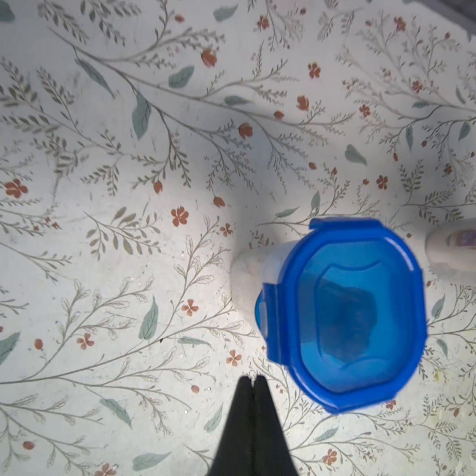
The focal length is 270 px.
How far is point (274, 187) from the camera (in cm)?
27.5
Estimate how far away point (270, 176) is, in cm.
27.4
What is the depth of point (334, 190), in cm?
29.4
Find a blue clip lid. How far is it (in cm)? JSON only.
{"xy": [341, 313], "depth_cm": 12.9}
